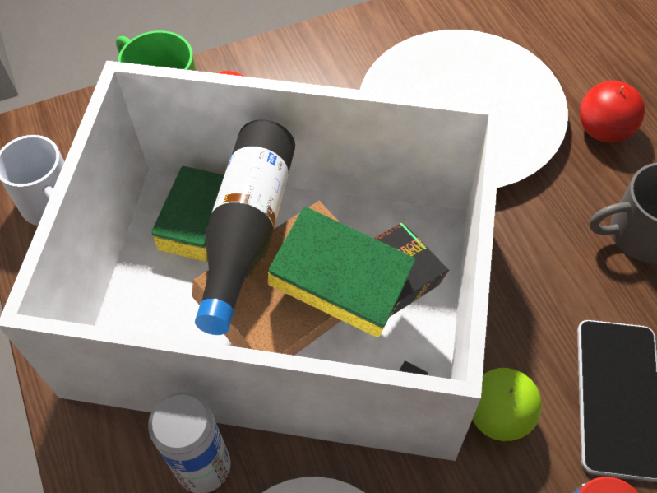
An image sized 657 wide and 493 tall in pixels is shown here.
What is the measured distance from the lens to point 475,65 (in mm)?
1032

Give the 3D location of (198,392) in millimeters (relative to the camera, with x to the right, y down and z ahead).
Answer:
(-118, 132, 733)

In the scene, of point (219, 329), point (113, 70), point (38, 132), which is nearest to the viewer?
point (219, 329)

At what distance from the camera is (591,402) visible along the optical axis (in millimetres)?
799

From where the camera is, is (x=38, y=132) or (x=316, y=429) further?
(x=38, y=132)

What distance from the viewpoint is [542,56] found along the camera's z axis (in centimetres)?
104.8

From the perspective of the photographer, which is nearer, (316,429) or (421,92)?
(316,429)

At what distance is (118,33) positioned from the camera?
80.67 inches

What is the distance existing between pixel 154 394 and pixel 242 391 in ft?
0.328

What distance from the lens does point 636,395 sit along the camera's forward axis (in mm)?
802

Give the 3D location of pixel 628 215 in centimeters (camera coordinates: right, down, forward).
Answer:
(31.8, -3.3, 85.8)

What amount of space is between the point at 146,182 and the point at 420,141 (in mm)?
332

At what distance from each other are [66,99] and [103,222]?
26.1 cm

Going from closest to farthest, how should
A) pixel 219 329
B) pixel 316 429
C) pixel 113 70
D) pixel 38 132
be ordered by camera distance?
pixel 219 329
pixel 316 429
pixel 113 70
pixel 38 132

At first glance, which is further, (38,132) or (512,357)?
(38,132)

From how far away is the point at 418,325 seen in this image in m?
0.851

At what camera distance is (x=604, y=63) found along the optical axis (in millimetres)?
1039

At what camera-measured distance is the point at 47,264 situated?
72.4 cm

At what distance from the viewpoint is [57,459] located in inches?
30.97

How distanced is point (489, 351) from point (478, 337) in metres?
0.186

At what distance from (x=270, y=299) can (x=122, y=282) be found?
0.691 ft

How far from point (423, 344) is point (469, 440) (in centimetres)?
10.8

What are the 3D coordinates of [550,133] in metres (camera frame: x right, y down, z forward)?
(0.263, -0.133, 0.960)
